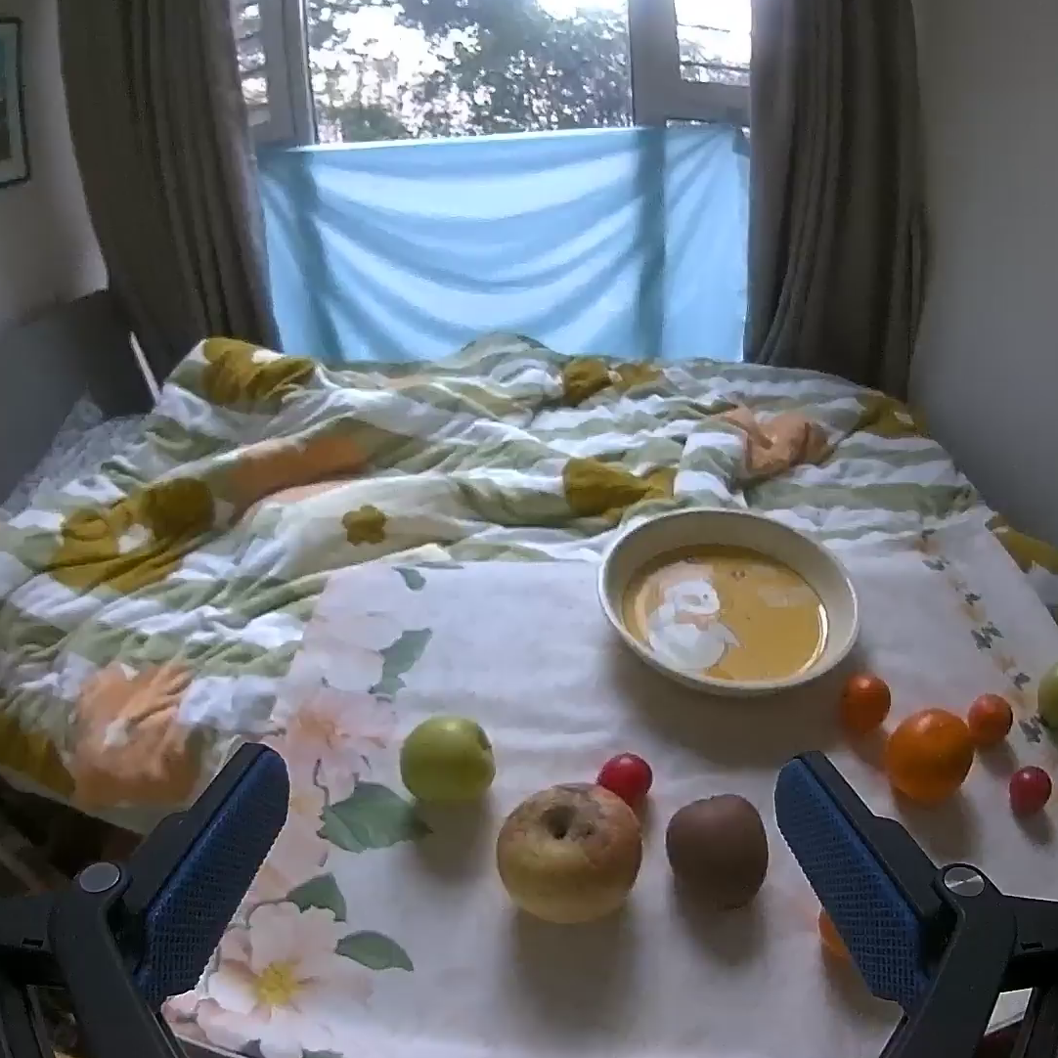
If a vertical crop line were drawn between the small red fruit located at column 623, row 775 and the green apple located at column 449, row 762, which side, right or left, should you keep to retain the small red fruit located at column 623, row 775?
right
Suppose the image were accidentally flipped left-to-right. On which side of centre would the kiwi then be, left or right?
left
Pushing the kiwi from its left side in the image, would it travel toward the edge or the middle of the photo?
the edge
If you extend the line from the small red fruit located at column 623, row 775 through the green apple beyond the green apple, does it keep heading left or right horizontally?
left
